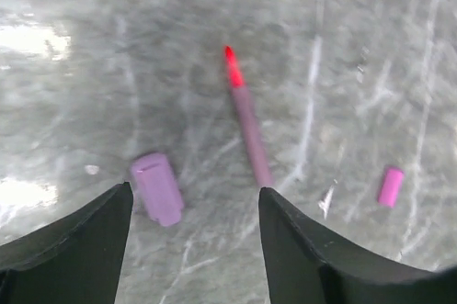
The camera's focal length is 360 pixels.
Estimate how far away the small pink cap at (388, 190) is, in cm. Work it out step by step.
True size ≈ 3.1 cm
Edge pixels: (385, 205), (395, 167)
Size in the image = sqrt((395 - 385)^2 + (205 - 167)^2) = 39 px
Distance from the camera = focal length * true size / size in the image = 360 * 3.1 / 39 = 28.6 cm
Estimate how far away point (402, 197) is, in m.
0.304
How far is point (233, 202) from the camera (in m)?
0.259
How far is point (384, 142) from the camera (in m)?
0.284
